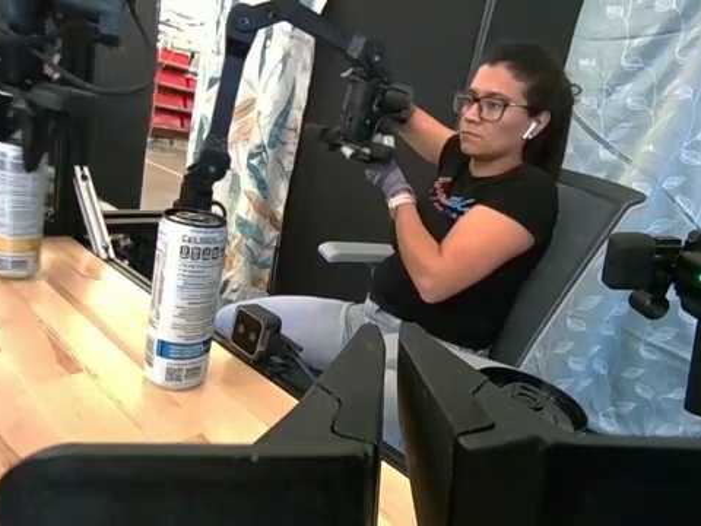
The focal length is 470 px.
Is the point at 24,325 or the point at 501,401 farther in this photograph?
the point at 24,325

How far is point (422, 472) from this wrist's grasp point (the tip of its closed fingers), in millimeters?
35

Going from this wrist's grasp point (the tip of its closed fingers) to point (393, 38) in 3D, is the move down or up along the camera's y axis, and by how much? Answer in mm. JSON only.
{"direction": "up", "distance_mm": 637}

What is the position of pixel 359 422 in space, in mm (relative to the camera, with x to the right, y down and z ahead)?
(1, 21, 63)

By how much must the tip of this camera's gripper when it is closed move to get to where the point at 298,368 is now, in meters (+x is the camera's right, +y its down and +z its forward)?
(-0.063, 0.090, 0.380)

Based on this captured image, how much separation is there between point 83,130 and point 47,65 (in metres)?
0.187

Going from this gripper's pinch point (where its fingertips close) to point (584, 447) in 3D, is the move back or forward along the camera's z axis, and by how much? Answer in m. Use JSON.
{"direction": "back", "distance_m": 0.074}

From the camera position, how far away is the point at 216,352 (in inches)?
19.82

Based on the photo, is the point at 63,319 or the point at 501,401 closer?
the point at 501,401

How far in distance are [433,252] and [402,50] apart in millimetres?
737

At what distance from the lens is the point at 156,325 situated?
16.25 inches

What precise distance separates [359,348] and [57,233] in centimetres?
77.0

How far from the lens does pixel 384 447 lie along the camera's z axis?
0.427 m

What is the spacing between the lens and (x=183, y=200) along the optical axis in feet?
1.371

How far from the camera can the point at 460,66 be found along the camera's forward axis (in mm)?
1240

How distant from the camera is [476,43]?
121.4 cm

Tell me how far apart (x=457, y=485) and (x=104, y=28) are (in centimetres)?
58.2

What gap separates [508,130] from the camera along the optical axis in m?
0.803

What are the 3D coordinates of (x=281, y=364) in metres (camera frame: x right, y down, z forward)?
(-0.073, 0.106, 0.492)

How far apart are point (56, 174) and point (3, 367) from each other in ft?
1.250

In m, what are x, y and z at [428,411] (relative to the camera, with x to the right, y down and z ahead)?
(0.012, 0.023, 0.074)

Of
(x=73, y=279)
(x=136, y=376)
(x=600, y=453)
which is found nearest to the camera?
(x=600, y=453)

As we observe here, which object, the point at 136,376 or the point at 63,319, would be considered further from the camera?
the point at 63,319

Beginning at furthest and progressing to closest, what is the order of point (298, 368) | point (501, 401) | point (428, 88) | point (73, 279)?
point (428, 88), point (73, 279), point (298, 368), point (501, 401)

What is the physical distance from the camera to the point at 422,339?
0.095 meters

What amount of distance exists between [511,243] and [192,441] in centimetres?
59.8

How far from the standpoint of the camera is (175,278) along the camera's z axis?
399 millimetres
